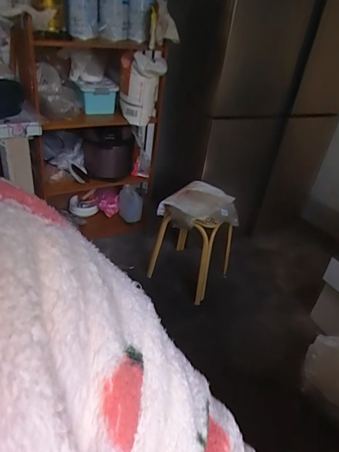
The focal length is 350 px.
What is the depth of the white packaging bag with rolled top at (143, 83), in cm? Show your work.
Edges: (150, 50), (130, 124)
Actual span ≈ 34.6 cm
Apparent span = sqrt((150 - 130)^2 + (124 - 50)^2) = 77 px
Distance = focal length * actual span / apparent span = 350 * 34.6 / 77 = 157.3 cm
